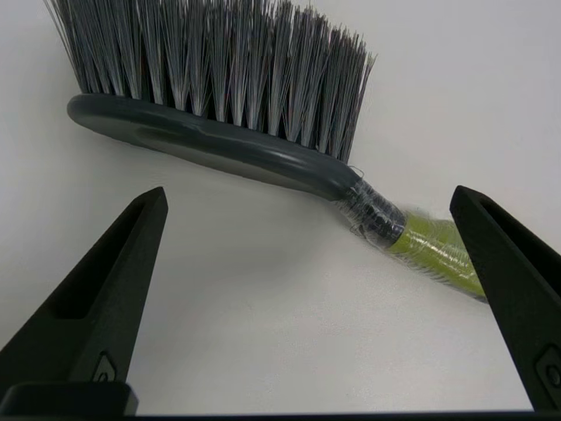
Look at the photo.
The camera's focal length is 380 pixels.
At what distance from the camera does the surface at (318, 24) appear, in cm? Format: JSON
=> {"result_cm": 17}
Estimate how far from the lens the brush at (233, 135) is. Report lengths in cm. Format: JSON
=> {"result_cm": 16}
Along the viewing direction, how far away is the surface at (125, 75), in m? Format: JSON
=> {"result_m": 0.16}
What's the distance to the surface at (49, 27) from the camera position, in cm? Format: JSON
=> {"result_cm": 21}
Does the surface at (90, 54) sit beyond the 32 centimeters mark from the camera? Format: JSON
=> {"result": false}
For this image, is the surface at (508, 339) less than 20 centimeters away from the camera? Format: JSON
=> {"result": true}
